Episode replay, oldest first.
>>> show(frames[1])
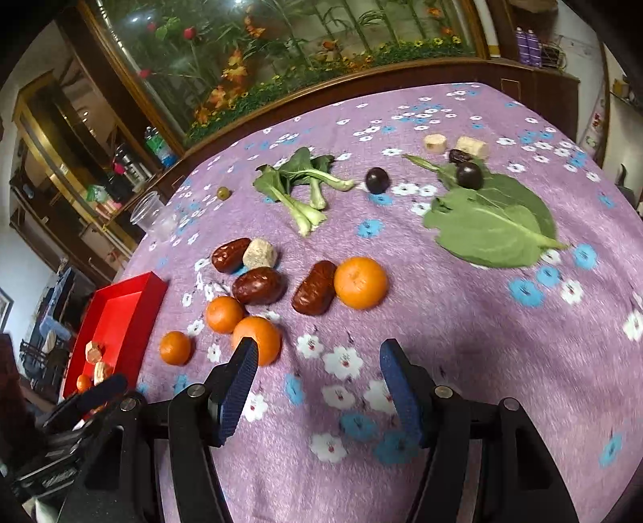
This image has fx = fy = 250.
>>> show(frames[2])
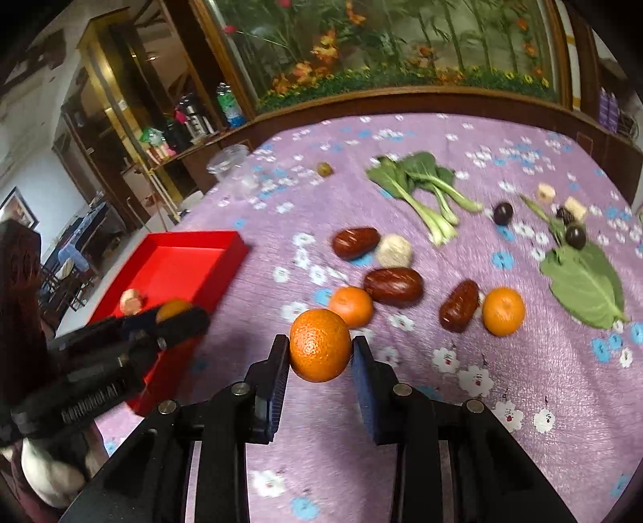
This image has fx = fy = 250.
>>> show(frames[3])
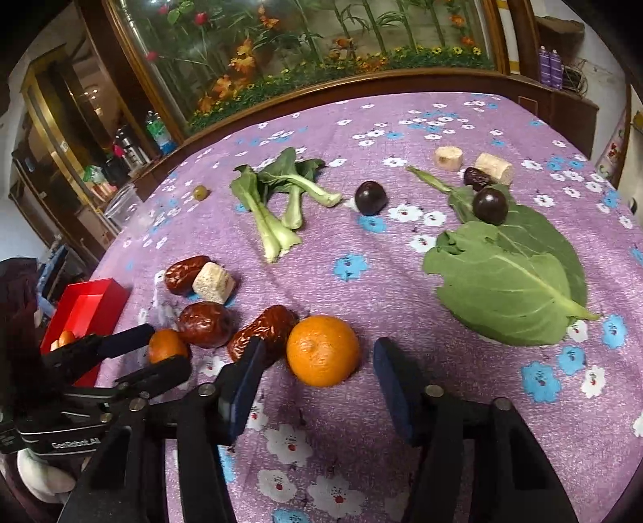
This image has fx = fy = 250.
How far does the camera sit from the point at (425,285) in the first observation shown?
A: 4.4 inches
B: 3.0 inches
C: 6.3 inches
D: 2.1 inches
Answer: C
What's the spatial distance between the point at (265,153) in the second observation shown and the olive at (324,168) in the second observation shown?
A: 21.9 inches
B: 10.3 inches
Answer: B
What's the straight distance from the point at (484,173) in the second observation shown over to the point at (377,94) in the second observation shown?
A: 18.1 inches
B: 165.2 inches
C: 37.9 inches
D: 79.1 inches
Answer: C
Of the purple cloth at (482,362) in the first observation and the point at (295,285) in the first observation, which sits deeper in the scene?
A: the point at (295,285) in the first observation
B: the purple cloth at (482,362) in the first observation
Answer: A
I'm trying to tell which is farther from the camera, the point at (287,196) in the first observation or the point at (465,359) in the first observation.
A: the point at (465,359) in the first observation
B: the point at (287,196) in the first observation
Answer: B
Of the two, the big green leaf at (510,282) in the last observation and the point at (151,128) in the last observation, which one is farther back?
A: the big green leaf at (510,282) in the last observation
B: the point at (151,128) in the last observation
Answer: B
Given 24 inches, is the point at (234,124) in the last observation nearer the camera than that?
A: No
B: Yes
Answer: A
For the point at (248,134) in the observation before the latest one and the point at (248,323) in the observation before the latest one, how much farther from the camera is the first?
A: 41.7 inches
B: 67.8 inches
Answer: A
